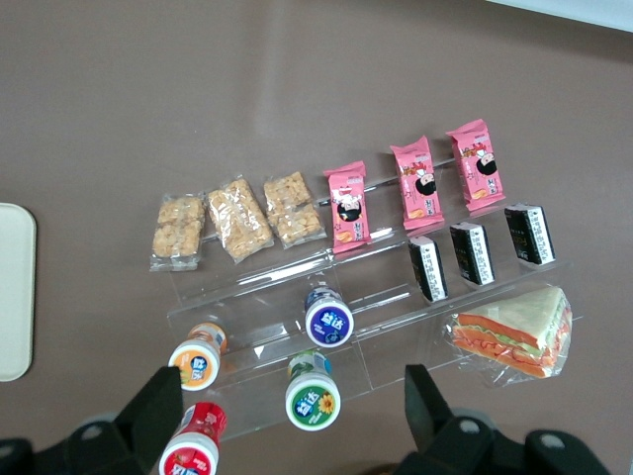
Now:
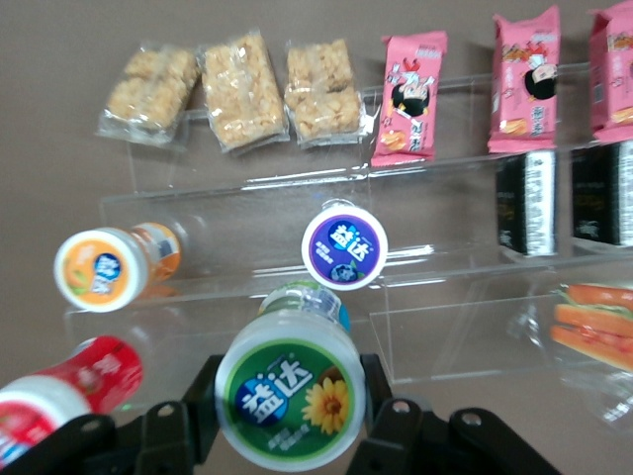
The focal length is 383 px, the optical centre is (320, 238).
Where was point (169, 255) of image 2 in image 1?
[222, 342]
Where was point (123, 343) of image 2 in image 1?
[211, 403]
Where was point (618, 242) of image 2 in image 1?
[480, 283]
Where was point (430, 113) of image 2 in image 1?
[363, 216]
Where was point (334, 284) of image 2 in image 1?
[328, 344]
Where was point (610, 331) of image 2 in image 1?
[476, 338]
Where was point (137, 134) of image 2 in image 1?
[177, 264]
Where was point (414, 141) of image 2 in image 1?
[357, 234]
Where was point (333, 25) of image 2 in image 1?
[289, 159]
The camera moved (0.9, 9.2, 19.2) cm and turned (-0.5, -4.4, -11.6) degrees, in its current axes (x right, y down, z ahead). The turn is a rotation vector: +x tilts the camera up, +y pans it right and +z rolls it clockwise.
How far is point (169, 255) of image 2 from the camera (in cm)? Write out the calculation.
Match in image 1: (222, 342)
Lens distortion: small
Without the rotation = (222, 342) rotated by (0.5, 4.4, 11.6) degrees = (235, 318)
Parallax in x = 235 - 169 = 66 px
Pixels from centre = 235 - 320 = -85 px
Depth = (focal length * move right - pixels from centre * move ahead) / parallax = (383 * 0.9 - (-85) * 19.2) / 66 = (344.7 - (-1632)) / 66 = 1976.7 / 66 = 29.9 cm
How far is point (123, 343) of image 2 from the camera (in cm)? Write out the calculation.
Match in image 1: (211, 403)
Lens distortion: small
Without the rotation = (211, 403) rotated by (0.5, 4.4, 11.6) degrees = (213, 374)
Parallax in x = 213 - 123 = 90 px
Pixels from centre = 213 - 320 = -107 px
Depth = (focal length * move right - pixels from centre * move ahead) / parallax = (383 * 0.9 - (-107) * 19.2) / 90 = (344.7 - (-2054.4)) / 90 = 2399.1 / 90 = 26.7 cm
